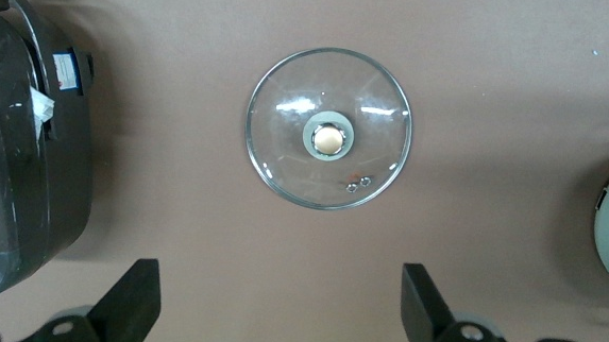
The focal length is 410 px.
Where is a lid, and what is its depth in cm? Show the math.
Pixel: (328, 131)
Opposite edges: (246, 129), (410, 129)
Size in pixels = 410 - 246 = 164 px
Real size ~ 23.9 cm
Depth = focal length * real size / size in pixels = 410 * 23.9 / 164 = 59.8 cm
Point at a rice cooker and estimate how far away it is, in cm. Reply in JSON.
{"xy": [17, 157], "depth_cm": 45.2}
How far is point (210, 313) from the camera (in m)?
0.664
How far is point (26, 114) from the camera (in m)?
0.458
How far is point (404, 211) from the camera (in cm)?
61.9
